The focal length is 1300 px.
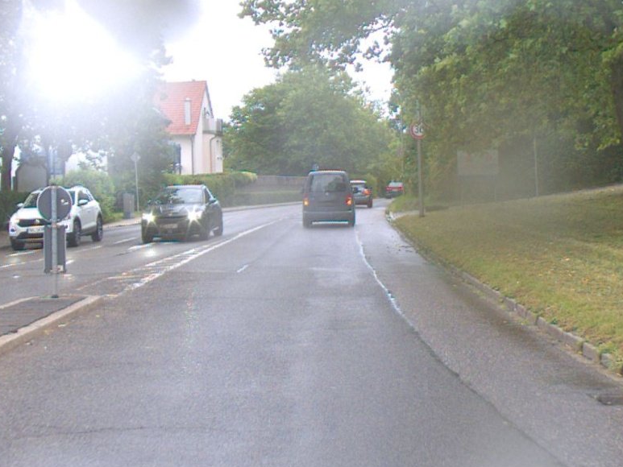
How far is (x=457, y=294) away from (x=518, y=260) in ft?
9.84

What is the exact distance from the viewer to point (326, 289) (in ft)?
61.6

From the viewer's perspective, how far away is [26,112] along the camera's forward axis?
152 ft

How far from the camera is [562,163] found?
56737mm

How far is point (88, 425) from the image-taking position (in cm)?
811

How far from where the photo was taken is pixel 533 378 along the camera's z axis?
10357mm

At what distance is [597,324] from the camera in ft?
41.6

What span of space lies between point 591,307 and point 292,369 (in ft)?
14.0

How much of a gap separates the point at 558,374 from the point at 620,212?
23.1 metres

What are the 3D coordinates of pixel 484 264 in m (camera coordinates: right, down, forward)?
(2.77, 0.48, 20.82)

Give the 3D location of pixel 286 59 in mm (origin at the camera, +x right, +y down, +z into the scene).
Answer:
(-537, -3603, 28277)

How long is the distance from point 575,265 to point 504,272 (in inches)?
45.7

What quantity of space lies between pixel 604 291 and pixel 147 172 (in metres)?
56.9

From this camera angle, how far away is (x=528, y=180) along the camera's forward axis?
5697 cm

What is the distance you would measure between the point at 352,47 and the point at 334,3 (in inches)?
211

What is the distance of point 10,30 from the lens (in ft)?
138

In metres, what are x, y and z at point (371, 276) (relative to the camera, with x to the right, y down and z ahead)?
(0.99, 0.67, 21.23)

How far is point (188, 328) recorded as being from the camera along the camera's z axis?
1362 cm
